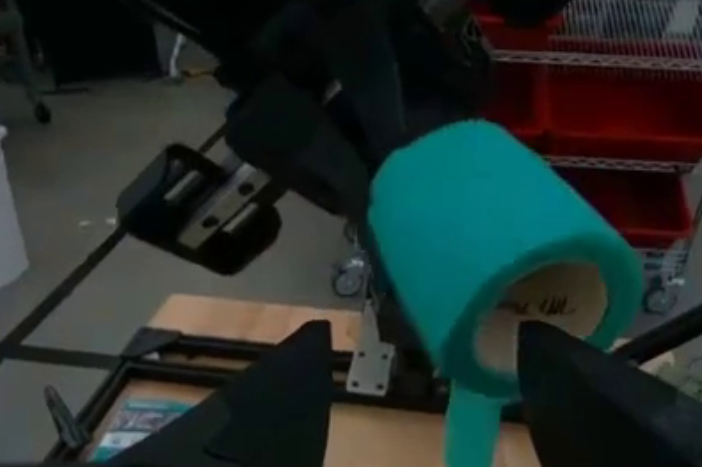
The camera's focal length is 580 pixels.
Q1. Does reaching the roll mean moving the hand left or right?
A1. Right

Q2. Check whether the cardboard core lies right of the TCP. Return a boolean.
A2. True

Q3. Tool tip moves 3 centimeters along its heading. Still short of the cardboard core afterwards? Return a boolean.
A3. False

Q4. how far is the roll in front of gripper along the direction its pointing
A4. Approximately 0.5 centimeters

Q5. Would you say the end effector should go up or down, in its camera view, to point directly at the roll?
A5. Up

